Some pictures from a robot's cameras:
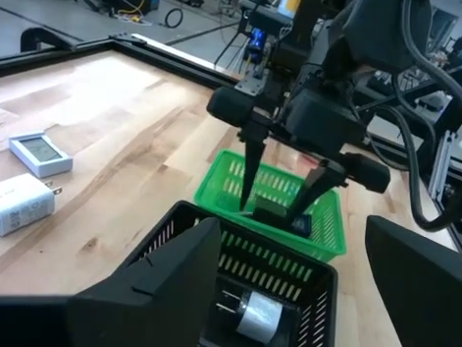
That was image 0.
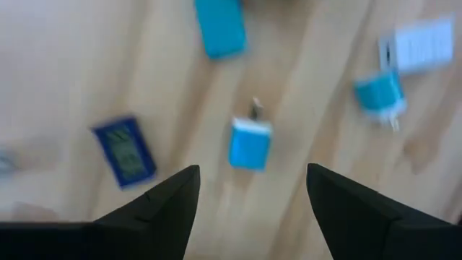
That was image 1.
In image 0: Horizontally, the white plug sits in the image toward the left.
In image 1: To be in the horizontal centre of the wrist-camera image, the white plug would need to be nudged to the left.
